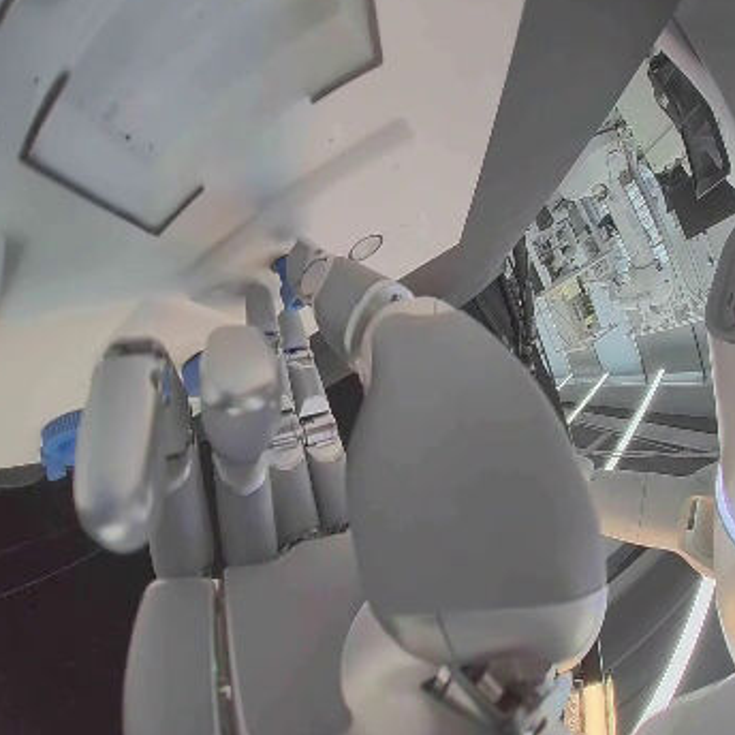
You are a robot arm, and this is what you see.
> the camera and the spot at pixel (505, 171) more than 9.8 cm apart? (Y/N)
Y
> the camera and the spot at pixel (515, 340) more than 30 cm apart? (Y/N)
Y
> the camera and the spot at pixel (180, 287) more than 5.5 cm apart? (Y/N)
Y
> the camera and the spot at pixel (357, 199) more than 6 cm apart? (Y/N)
Y
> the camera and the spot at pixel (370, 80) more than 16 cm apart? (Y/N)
N
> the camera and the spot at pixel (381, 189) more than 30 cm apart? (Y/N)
N
